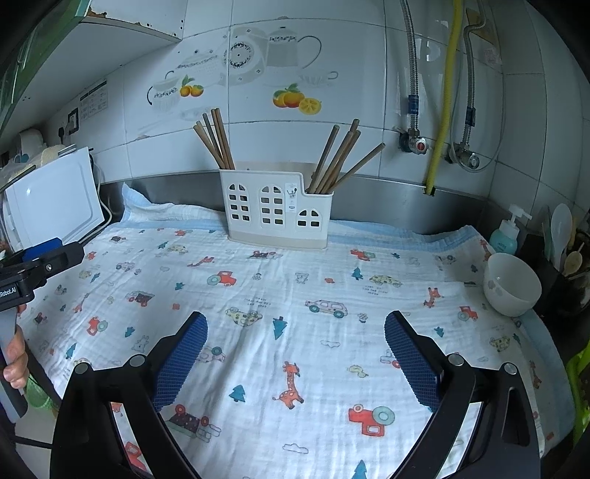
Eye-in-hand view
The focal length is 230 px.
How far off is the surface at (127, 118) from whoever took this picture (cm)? 41.7 cm
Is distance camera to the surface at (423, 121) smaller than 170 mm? No
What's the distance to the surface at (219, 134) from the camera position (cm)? 31.5 cm
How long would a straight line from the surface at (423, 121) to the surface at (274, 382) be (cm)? 53.4 cm
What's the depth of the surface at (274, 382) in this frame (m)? 0.203 m
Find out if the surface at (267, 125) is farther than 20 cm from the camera Yes
